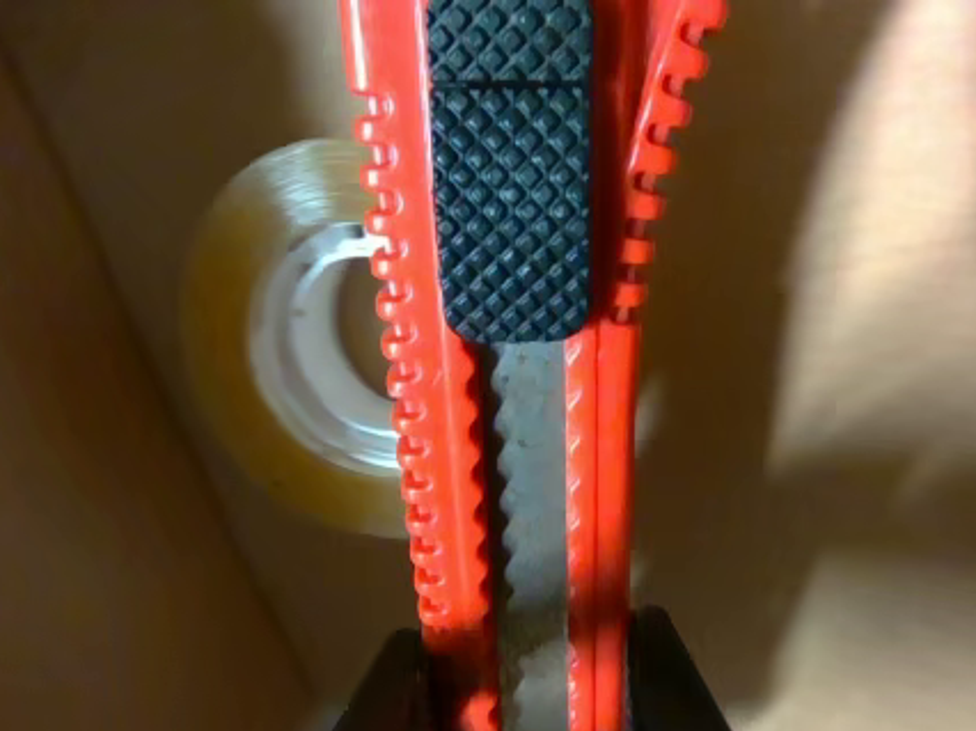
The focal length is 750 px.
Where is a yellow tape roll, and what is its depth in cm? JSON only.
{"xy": [296, 413], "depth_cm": 10.9}
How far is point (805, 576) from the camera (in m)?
0.12
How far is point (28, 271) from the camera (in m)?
0.11
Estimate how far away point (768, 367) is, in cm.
11.0
